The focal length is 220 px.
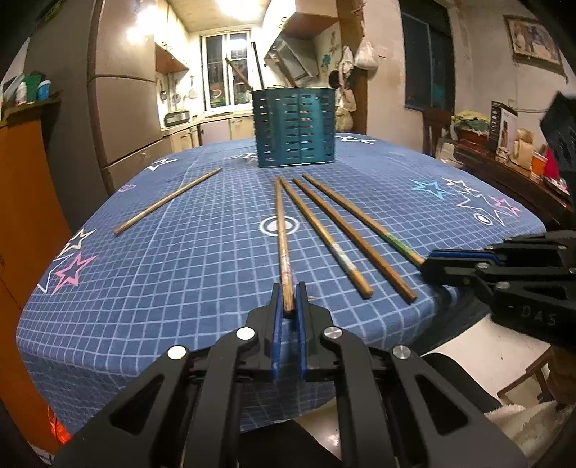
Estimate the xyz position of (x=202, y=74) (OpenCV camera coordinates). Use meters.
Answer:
(-1.331, -2.490, 2.486)

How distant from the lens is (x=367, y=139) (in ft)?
2.20

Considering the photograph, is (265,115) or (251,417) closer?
(251,417)

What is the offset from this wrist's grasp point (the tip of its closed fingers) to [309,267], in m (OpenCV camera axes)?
(0.014, -0.014, 0.025)

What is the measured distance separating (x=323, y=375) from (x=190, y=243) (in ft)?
0.54

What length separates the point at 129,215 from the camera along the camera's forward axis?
0.847 feet

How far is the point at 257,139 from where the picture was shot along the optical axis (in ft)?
1.19

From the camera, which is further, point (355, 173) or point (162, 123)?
point (162, 123)

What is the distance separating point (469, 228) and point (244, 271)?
23.6 cm

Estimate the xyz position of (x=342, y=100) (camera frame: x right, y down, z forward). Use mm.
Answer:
(376, -985, 1331)

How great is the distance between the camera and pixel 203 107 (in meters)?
2.76

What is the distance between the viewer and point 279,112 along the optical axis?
1.061 ft

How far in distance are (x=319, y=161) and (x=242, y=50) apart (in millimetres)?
3581

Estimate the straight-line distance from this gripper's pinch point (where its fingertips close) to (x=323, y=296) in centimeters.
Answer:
2.1

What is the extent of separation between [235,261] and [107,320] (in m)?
0.11

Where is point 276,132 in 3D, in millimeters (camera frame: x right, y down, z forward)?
(-22, -178, 343)

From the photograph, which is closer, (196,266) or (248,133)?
(196,266)

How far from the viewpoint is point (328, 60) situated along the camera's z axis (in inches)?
60.06

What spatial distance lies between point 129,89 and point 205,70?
2.81m

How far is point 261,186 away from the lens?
0.982ft

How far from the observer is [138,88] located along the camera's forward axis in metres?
0.65

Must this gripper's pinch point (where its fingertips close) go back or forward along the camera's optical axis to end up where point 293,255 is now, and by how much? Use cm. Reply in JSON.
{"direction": "forward", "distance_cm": 3.8}

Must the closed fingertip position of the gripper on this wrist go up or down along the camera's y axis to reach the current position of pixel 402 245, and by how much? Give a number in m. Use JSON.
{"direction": "up", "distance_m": 0.029}

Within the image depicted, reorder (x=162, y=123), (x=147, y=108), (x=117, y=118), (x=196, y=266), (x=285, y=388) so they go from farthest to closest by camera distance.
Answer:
(x=162, y=123) > (x=147, y=108) > (x=117, y=118) > (x=196, y=266) > (x=285, y=388)

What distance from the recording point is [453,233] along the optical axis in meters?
0.18

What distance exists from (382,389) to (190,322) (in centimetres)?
10.9

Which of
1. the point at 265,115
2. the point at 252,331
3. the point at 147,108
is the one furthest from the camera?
the point at 147,108
